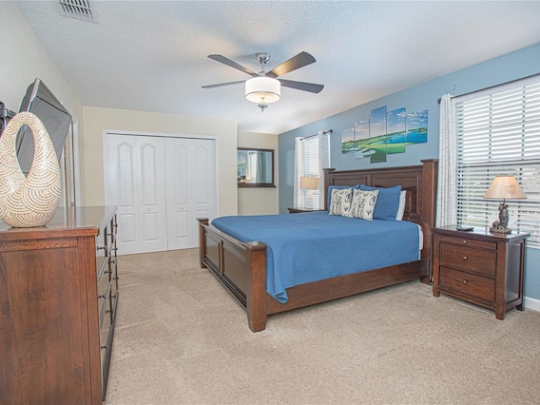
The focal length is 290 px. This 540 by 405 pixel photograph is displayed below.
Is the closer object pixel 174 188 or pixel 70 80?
pixel 70 80

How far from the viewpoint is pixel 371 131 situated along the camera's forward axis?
4.53 metres

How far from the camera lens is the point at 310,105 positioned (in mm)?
4701

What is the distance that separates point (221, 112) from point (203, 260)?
260 centimetres

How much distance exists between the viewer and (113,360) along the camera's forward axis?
2065 mm

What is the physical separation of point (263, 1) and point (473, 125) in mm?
2647

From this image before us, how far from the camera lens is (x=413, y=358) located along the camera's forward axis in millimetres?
1987

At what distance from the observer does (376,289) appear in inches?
130

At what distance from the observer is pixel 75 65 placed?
126 inches

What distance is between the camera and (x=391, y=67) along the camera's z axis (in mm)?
3242

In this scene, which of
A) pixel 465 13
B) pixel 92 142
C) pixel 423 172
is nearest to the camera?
pixel 465 13

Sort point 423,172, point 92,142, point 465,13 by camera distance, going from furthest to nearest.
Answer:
point 92,142 > point 423,172 > point 465,13

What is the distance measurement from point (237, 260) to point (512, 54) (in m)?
3.39

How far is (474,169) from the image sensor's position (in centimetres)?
323

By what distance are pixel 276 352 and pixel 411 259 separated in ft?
6.63

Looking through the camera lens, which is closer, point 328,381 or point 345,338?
point 328,381

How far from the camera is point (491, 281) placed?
261cm

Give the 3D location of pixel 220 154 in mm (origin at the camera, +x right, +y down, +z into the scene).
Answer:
(-966, -936, 5758)

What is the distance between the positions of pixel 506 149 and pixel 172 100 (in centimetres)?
429

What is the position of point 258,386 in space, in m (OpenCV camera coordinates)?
(-0.07, 1.10, 1.76)

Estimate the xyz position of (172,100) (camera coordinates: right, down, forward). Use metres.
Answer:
(-1.46, -1.54, 4.47)

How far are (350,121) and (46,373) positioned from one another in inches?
189

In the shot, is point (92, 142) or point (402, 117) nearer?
point (402, 117)
